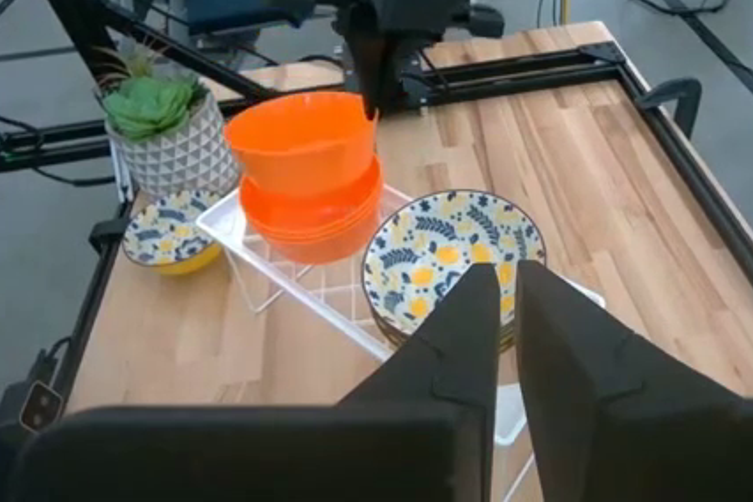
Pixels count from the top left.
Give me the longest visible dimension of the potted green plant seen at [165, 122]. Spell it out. Eighteen centimetres.
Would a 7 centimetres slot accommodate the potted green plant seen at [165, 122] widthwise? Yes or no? No.
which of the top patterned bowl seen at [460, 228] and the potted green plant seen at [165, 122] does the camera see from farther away The potted green plant.
